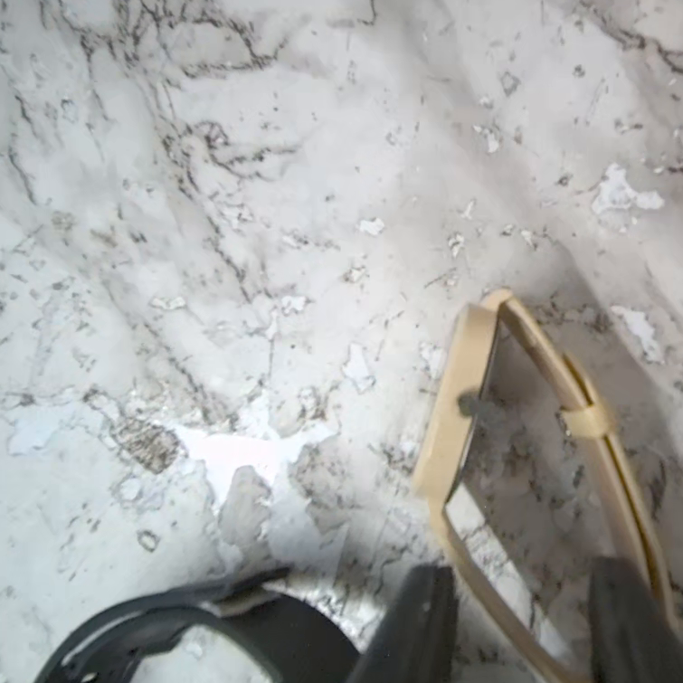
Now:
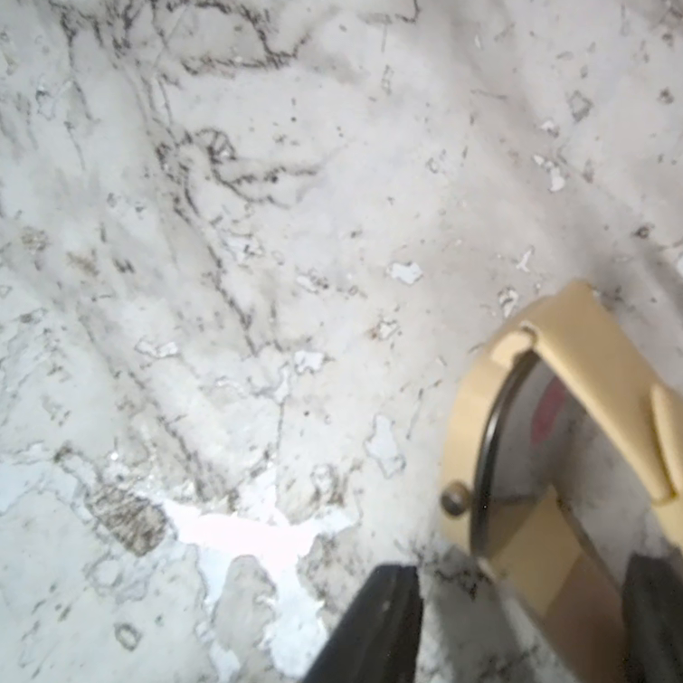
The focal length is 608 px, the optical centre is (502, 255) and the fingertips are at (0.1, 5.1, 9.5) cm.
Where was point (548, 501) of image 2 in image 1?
[491, 404]
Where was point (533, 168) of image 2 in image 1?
[473, 136]
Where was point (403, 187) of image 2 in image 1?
[367, 158]
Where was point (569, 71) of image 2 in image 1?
[500, 55]
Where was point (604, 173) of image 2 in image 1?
[531, 135]
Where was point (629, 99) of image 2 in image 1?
[549, 75]
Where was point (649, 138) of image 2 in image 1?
[567, 105]
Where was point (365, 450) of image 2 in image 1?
[342, 372]
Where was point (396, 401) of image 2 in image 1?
[366, 331]
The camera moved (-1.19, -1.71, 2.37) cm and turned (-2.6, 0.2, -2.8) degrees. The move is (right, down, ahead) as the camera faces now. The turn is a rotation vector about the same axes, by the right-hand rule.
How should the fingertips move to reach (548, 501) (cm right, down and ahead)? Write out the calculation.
Match in image 1: (491, 404)
Lens distortion: small
Corrected for the turn = (491, 404) rotated by (2.6, -0.2, 2.8) degrees = (482, 374)
Disparity in y = 374 - 501 = -127 px
Pixels from centre = 374 - 255 = 119 px
Depth = (focal length * move down - pixels from centre * move ahead) / disparity = (608 * (-1.71) - 119 * 2.37) / (-127) = (-1039.68 - 282.03) / (-127) = -1321.71 / (-127) = 10.4 cm
Right of the camera: about 0.8 cm
Down from the camera: about 3.9 cm
Offset = (right, down, depth) - fingertips = (0.8, 3.9, 10.4) - (0.1, 5.1, 9.5) = (0.7, -1.2, 0.9) cm
Is that point where the fingertips would close? maybe
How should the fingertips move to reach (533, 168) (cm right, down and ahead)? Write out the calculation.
Match in image 1: (473, 136)
Lens distortion: small
Corrected for the turn = (473, 136) rotated by (2.6, -0.2, 2.8) degrees = (477, 106)
Disparity in y = 106 - 168 = -62 px
Pixels from centre = 106 - 255 = -149 px
Depth = (focal length * move down - pixels from centre * move ahead) / disparity = (608 * (-1.71) - (-149) * 2.37) / (-62) = (-1039.68 - (-353.13)) / (-62) = -686.55 / (-62) = 11.1 cm
Right of the camera = (x - centre x) * depth / focal length = (533 - 502) * 11.1 / 608 = 0.6 cm
Down from the camera = (y - centre y) * depth / focal length = (168 - 255) * 11.1 / 608 = -1.6 cm
Offset = (right, down, depth) - fingertips = (0.6, -1.6, 11.1) - (0.1, 5.1, 9.5) = (0.5, -6.7, 1.6) cm
Is that point where the fingertips would close? no
